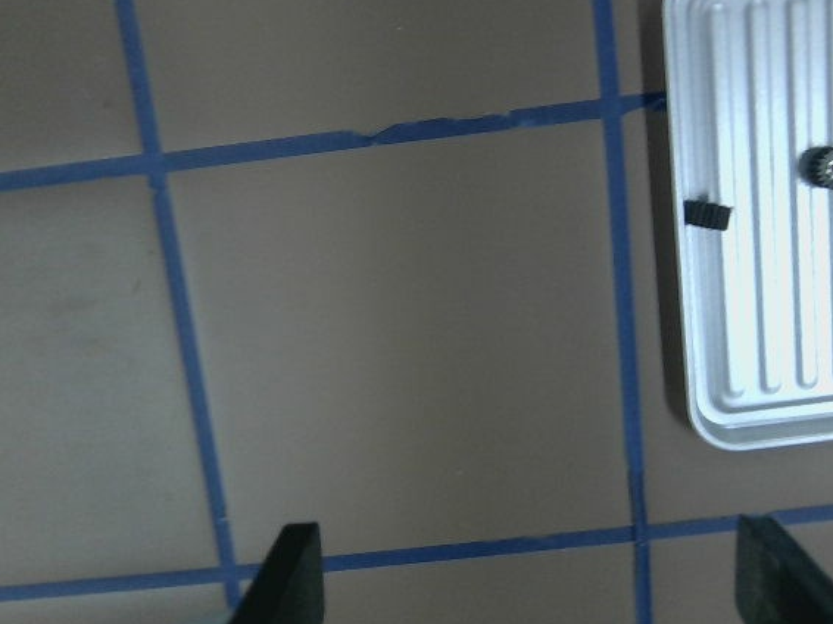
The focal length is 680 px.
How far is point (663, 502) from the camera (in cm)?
39.5
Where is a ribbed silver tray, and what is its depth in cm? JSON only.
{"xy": [802, 41], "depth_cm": 34.3}
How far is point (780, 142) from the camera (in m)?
0.35
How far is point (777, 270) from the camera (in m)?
0.37
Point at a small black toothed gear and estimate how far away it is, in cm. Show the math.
Location: (832, 167)
Edge pixels: (831, 147), (831, 189)
Span in the image = 189 - 147 = 42 px
Actual span ≈ 2.1 cm
Distance = focal length * actual span / span in the image = 680 * 2.1 / 42 = 34.0 cm
